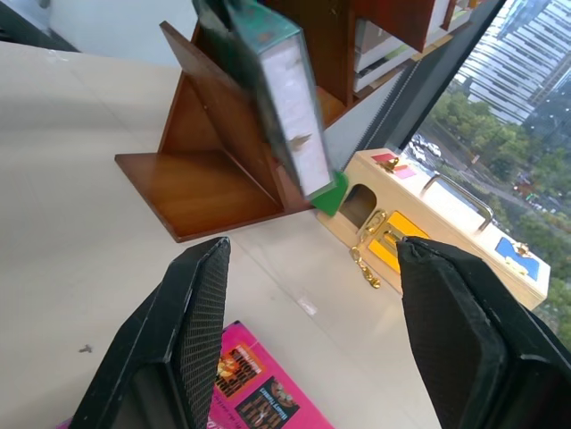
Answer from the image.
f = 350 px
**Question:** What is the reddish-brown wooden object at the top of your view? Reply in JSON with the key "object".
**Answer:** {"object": "shelf"}

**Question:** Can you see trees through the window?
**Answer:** Yes, there are green trees outside the window.

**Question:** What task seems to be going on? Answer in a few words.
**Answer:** Placing items on a wooden shelf

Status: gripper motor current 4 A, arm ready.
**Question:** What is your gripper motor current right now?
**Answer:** My gripper motor current is 4 A.

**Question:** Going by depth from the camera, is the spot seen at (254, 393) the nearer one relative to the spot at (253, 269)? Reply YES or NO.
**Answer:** YES.

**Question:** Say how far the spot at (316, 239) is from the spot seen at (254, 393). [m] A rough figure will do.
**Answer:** 0.26 metres.

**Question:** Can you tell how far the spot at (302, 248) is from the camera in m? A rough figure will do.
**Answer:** 0.45 metres.

